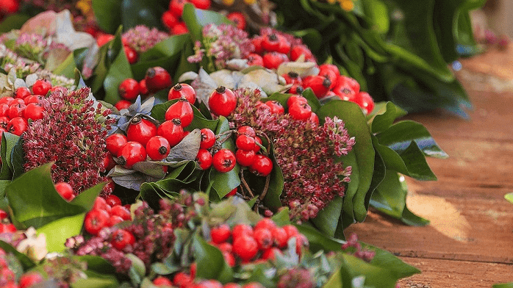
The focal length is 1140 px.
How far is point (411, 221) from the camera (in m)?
0.621
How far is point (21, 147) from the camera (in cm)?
53.2
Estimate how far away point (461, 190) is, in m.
0.675
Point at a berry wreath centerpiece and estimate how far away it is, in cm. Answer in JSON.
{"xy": [121, 120], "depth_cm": 55.2}
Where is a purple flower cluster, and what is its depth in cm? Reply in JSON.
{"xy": [301, 153], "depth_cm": 54.4}
